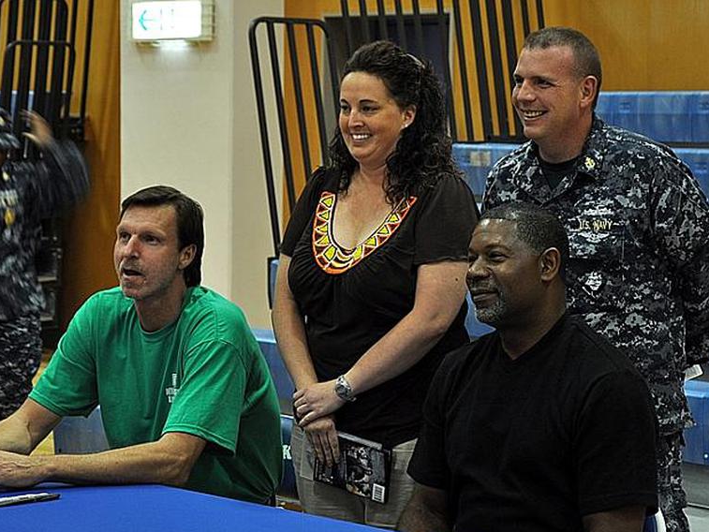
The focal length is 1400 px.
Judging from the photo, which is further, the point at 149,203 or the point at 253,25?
the point at 253,25

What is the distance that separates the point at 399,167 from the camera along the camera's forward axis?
2.88m

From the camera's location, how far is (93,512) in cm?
225

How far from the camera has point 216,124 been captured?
24.1ft

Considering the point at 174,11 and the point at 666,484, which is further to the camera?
the point at 174,11

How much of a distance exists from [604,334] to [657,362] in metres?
0.11

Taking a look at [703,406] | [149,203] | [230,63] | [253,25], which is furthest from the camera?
[230,63]

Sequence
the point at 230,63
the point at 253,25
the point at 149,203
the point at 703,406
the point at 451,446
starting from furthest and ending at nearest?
1. the point at 230,63
2. the point at 253,25
3. the point at 703,406
4. the point at 149,203
5. the point at 451,446

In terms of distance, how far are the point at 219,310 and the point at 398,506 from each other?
525 mm

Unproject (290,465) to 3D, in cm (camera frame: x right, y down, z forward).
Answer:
(-15, 46, 325)

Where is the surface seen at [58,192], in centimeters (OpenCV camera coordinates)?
(-96, -24, 451)

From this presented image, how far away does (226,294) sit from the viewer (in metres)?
7.39

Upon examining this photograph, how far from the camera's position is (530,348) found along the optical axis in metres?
2.27

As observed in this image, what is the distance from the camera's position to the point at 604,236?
2.63 m

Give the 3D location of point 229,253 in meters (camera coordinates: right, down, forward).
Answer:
(-0.66, -0.07, 7.40)

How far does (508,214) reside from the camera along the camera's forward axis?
2305 millimetres

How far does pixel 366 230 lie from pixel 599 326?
52cm

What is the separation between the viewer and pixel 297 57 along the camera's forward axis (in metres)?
7.03

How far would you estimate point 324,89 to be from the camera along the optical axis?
25.5 feet

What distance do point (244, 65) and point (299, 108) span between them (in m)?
1.04

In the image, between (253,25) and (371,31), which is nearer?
(253,25)

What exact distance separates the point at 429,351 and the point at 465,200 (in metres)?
0.32

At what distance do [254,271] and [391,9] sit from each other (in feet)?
5.14
